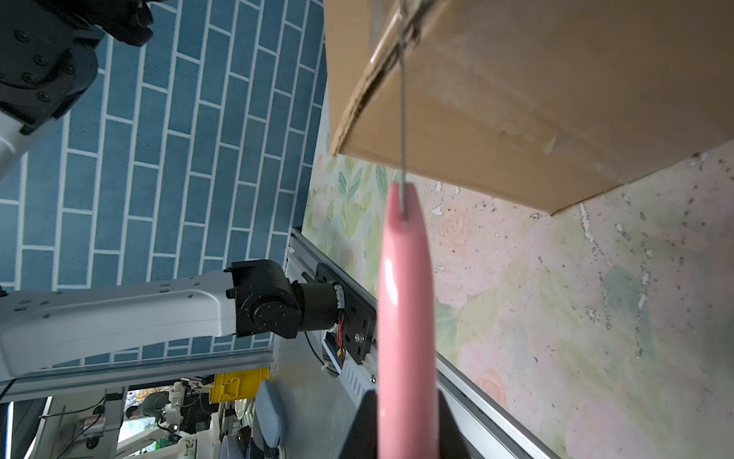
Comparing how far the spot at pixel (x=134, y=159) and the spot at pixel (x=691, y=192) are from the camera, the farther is the spot at pixel (x=134, y=159).
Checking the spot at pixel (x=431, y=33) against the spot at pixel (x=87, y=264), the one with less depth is the spot at pixel (x=431, y=33).
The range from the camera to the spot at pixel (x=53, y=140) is 21.2 inches.
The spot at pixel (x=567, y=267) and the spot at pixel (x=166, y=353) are 29.9 inches apart.
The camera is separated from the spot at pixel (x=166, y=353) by 26.8 inches.
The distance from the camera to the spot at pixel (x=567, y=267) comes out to 7.6 inches.
